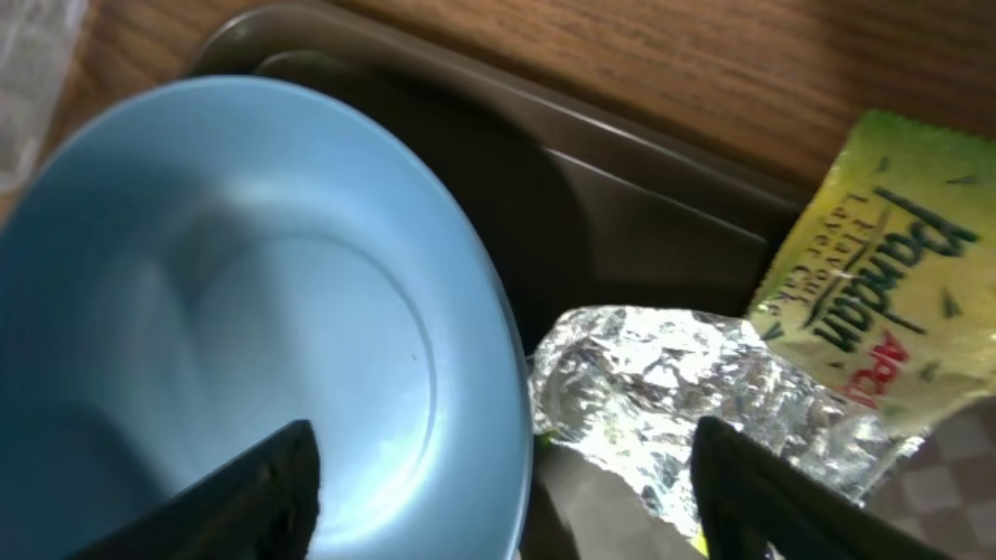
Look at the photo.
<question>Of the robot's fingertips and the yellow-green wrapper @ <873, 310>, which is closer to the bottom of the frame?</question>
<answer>The robot's fingertips</answer>
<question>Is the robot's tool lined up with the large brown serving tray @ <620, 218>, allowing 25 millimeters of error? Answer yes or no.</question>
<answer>No</answer>
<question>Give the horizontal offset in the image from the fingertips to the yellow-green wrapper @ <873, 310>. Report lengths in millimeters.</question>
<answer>Right by 98 millimeters</answer>
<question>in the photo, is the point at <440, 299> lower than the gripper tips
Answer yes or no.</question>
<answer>No</answer>
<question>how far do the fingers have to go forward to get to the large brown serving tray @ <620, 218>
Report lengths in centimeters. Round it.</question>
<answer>9 centimeters</answer>
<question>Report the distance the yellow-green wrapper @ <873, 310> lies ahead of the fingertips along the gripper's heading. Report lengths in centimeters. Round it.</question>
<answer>4 centimeters</answer>
